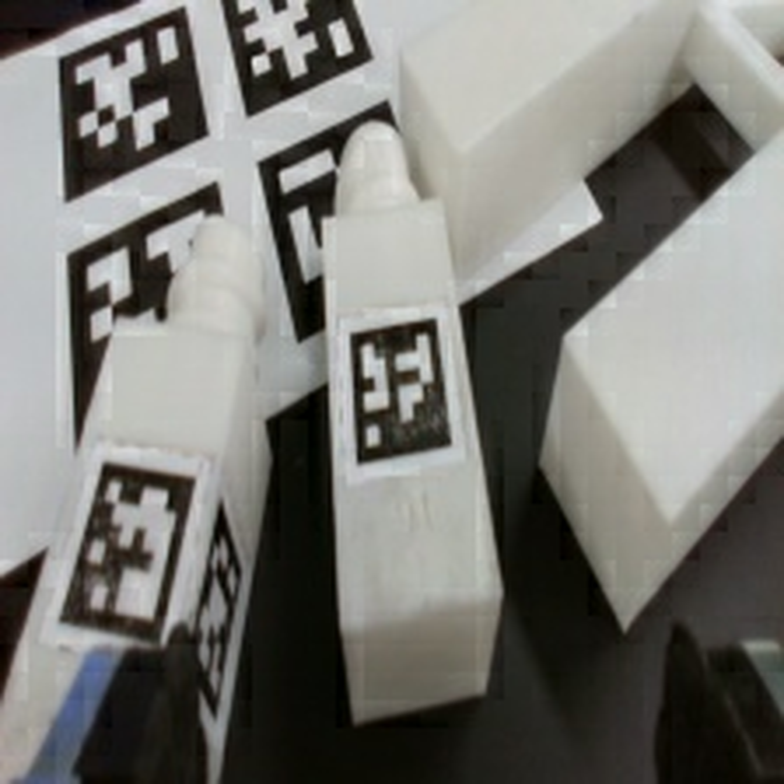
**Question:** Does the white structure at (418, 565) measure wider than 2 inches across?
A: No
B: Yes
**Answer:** A

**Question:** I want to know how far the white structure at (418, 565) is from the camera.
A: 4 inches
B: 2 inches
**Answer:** A

